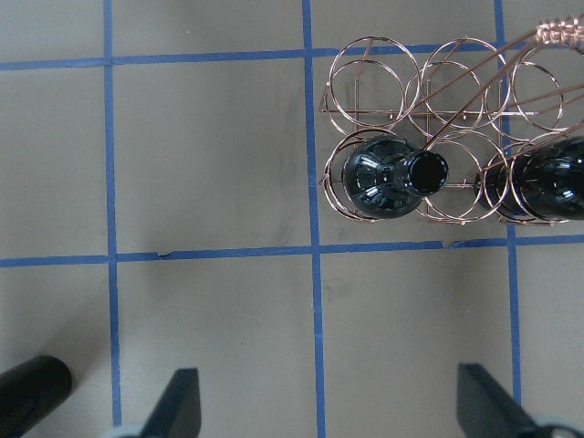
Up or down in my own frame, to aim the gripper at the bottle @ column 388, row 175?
up
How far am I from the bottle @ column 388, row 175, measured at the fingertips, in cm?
18.7 cm
